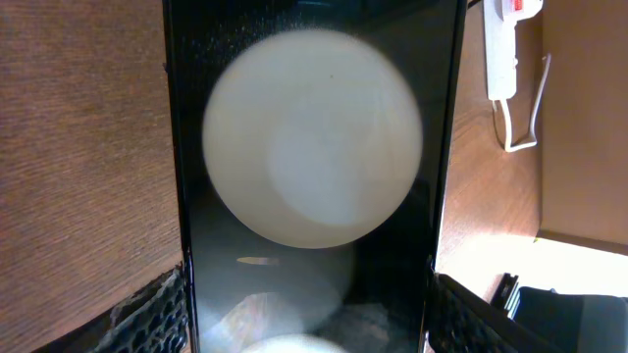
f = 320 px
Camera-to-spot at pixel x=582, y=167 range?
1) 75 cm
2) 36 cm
1) 75 cm

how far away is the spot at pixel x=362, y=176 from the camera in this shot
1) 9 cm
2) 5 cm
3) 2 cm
1) 9 cm

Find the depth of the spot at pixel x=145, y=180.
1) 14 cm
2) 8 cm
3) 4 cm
1) 14 cm

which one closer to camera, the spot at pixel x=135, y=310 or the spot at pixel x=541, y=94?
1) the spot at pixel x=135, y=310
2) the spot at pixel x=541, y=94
1) the spot at pixel x=135, y=310

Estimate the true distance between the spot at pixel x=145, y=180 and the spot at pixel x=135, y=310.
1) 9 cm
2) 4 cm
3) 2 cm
1) 9 cm

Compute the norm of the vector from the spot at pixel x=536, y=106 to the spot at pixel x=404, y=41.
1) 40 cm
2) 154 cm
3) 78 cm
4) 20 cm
3) 78 cm

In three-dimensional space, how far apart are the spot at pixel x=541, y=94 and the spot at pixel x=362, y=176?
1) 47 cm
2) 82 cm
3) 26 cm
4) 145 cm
2) 82 cm

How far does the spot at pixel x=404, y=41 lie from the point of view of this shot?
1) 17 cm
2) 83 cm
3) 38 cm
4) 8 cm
4) 8 cm

